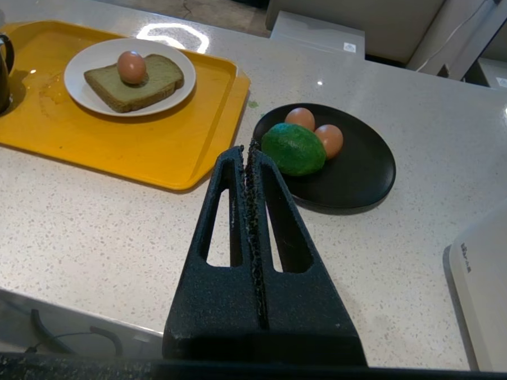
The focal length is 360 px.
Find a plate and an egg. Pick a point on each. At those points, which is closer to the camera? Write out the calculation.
Plate: at (98, 55), depth ≈ 59.6 cm
Egg: at (131, 63), depth ≈ 53.0 cm
Depths: 53.0 < 59.6
Closer: egg
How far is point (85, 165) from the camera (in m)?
0.463
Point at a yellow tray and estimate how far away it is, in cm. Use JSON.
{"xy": [161, 148], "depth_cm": 50.1}
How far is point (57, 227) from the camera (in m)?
0.411
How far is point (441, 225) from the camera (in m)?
0.464
